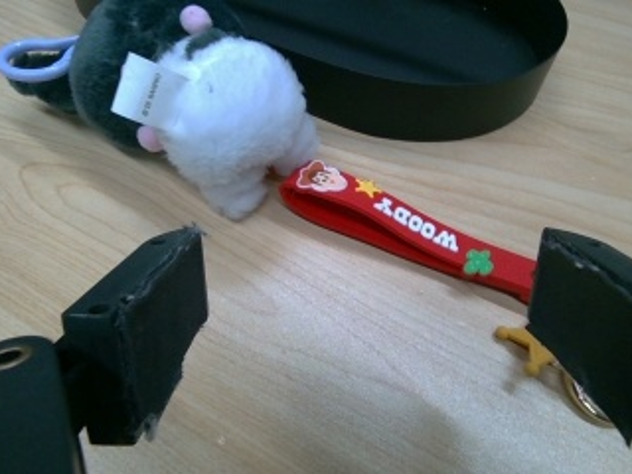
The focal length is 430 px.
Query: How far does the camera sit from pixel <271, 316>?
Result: 140 mm.
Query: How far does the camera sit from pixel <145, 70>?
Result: 123 mm.
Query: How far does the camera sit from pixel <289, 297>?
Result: 145 mm.
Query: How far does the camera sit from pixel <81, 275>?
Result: 149 mm.
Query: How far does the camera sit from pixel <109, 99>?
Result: 154 mm.
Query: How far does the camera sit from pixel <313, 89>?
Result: 192 mm.
